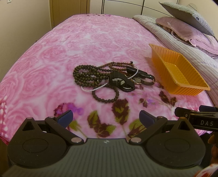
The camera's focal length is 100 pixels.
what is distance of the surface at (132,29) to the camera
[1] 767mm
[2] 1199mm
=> 1
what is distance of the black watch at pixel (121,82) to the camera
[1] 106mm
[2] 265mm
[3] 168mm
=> 2
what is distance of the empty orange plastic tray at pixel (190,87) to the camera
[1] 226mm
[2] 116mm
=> 1
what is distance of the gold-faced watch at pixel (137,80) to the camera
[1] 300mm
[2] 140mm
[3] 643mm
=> 1
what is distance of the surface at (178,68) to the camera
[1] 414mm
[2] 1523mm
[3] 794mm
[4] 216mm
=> 1
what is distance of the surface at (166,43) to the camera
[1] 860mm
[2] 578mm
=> 2
